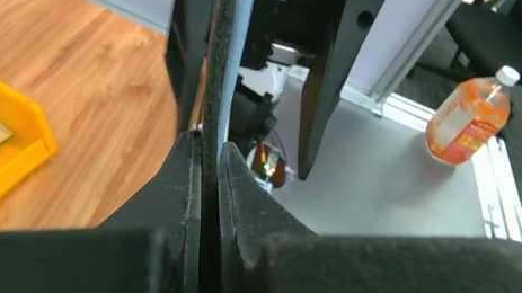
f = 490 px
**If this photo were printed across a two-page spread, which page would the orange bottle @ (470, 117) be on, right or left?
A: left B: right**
B

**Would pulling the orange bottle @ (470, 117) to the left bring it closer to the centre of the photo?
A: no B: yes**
B

